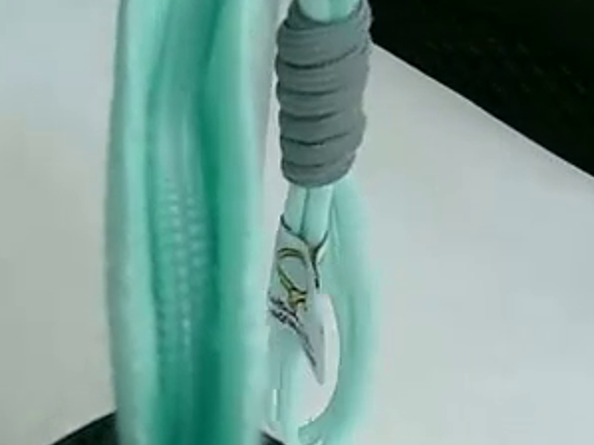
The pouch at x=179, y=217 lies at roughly 12.2 cm from the camera.
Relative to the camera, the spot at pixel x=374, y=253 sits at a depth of 40.4 cm.
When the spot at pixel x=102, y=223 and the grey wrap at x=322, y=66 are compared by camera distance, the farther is the spot at pixel x=102, y=223.
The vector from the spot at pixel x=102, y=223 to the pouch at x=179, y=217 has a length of 25.7 cm.
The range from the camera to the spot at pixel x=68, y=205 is 37.2 cm.
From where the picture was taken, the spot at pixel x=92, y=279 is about 35.1 cm away.
